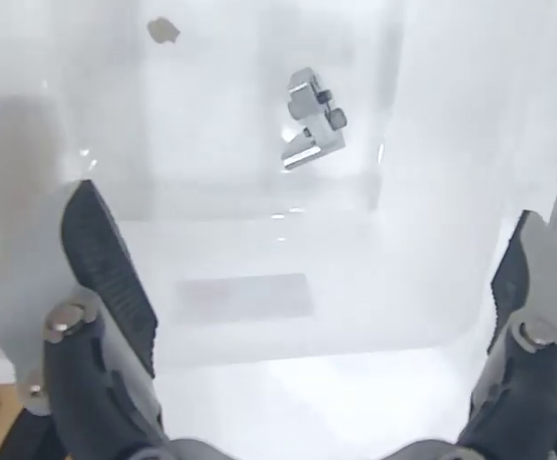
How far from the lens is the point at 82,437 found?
0.241 feet

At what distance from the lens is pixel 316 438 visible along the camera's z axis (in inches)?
13.61

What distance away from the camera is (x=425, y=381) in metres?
0.33

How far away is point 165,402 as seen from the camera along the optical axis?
11.76 inches

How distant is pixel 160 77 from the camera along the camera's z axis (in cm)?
20.2

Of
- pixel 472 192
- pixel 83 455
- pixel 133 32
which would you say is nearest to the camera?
pixel 83 455

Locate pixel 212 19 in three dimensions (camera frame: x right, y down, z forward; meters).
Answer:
(-0.031, -0.098, 0.194)

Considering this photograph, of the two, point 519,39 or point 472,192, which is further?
point 472,192

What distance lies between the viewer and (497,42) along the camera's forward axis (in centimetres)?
21.8

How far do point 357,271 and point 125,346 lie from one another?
0.20 metres

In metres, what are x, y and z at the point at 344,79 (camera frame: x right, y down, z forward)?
(0.035, -0.078, 0.217)

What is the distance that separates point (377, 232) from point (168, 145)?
0.13 metres

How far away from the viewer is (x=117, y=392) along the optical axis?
0.08m

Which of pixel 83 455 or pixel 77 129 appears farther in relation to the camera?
pixel 77 129

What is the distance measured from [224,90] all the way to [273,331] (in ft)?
0.51

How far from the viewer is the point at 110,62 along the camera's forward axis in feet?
0.64

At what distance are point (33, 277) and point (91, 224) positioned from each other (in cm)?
2.0

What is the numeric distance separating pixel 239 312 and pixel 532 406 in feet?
0.70

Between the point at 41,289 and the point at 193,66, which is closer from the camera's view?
the point at 41,289

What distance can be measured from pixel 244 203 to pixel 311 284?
2.80 inches

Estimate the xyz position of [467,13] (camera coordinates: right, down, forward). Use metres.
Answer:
(0.098, -0.112, 0.209)

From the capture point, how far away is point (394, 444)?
36.6 centimetres

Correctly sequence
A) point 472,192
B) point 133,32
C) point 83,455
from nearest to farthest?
point 83,455, point 133,32, point 472,192
